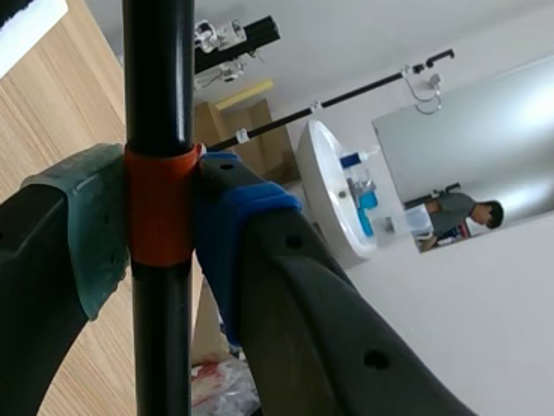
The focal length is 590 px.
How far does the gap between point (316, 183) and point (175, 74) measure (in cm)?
220.0

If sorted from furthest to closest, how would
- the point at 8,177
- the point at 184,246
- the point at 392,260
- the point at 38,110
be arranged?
the point at 392,260, the point at 38,110, the point at 8,177, the point at 184,246

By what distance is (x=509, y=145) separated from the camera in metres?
2.596

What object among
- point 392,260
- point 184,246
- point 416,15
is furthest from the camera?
point 392,260

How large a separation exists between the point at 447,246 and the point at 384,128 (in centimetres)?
58.9

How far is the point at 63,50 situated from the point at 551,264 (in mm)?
2353

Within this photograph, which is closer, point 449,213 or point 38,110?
point 38,110

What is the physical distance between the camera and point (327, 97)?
2746 millimetres

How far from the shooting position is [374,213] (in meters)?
2.688

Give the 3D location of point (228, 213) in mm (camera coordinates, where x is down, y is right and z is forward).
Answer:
(1, -8, 97)

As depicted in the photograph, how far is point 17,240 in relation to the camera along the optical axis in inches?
3.20

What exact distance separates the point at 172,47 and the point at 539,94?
108.88 inches

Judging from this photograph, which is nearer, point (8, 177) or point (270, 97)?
point (8, 177)

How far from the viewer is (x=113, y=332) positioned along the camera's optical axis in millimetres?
463

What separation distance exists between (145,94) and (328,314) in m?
0.049

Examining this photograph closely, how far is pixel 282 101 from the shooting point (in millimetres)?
2684

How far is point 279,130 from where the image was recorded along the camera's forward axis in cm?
254.2

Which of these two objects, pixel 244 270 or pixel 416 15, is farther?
pixel 416 15

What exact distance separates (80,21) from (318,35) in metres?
1.789

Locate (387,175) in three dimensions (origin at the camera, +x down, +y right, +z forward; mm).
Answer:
(-149, 489, 2697)

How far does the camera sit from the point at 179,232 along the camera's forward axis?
11.1 centimetres

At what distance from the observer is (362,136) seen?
2741 mm

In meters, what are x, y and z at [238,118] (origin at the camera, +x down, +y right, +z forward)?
(-0.388, -0.168, 2.525)
